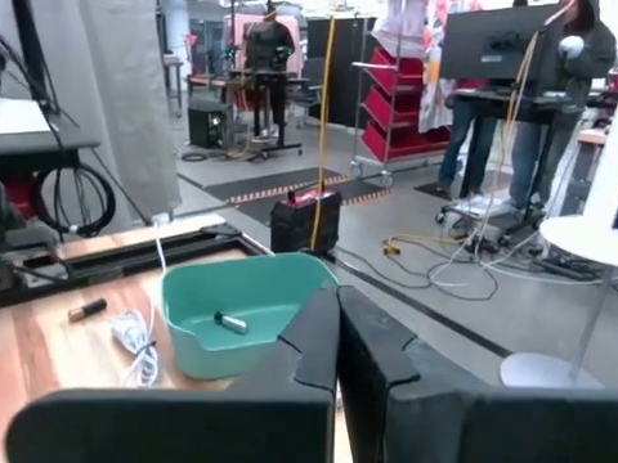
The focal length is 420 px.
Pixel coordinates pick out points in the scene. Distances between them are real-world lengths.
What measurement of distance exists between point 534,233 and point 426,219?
803mm

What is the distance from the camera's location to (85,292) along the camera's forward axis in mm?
597

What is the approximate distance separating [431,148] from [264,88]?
2093 millimetres

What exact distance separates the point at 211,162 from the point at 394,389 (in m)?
4.88

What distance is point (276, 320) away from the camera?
0.56 m

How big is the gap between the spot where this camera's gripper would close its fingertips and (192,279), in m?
0.45

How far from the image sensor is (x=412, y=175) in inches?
178.62

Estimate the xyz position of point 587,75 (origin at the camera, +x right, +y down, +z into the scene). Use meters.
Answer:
(1.672, -0.941, 2.558)

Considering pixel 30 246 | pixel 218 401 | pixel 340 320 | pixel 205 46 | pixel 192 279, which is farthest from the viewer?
pixel 205 46

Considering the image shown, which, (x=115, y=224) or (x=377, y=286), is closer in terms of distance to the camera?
(x=115, y=224)

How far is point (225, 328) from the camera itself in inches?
21.03

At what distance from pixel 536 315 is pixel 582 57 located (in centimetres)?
158.5

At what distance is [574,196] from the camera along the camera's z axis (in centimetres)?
264.8

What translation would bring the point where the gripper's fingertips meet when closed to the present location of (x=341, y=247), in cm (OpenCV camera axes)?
(21.4, 9.1, 275.2)

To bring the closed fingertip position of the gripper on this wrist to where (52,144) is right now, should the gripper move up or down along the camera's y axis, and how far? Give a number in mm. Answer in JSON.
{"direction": "up", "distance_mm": 212}

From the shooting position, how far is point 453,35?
286.0 cm

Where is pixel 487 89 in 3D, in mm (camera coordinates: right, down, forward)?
(1200, -961, 2856)

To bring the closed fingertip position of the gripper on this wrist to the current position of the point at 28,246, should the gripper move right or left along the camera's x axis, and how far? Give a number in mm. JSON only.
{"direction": "left", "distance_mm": 259}

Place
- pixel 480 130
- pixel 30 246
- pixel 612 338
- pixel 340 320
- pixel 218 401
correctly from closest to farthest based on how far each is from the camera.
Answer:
pixel 218 401
pixel 340 320
pixel 30 246
pixel 612 338
pixel 480 130

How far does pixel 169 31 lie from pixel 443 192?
12.913 ft

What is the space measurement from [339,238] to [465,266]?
0.86 meters

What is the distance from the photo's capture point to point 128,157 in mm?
2283

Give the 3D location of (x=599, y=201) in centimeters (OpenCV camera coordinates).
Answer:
(95.4, -10.0, 140.3)

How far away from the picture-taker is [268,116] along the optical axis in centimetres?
532.6

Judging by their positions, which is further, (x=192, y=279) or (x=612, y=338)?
(x=612, y=338)

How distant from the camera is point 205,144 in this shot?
5.24 meters
